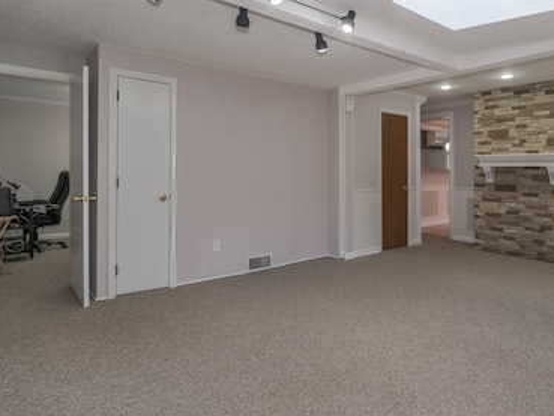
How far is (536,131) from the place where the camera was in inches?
182

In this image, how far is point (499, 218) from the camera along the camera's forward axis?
522cm

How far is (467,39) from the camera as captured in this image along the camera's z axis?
10.4ft

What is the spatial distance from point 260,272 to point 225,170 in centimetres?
122

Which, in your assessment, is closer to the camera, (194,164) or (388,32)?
(388,32)

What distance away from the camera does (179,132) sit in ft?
14.3

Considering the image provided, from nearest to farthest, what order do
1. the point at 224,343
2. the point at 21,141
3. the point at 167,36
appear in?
the point at 224,343 < the point at 167,36 < the point at 21,141

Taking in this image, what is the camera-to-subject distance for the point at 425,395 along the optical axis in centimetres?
211

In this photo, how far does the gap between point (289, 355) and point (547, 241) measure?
3.87 metres

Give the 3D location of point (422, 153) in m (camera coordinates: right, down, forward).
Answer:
(3.31, -1.22, 8.77)

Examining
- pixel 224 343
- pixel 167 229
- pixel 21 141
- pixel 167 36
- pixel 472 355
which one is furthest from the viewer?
pixel 21 141

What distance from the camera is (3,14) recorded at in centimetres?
326

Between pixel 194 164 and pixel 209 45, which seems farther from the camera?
pixel 194 164

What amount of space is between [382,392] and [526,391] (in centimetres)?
76

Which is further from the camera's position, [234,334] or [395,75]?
[395,75]

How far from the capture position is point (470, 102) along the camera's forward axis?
6.03 m

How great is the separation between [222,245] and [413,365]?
2.72m

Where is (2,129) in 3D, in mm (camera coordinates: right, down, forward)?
(-4471, -1372, 7798)

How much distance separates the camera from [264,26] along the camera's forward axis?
3.14m

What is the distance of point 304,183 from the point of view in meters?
5.29

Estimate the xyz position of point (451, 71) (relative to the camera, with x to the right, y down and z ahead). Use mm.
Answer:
(1738, -1364, 3732)

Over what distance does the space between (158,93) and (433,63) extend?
2.67 meters

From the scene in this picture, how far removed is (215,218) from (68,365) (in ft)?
6.81
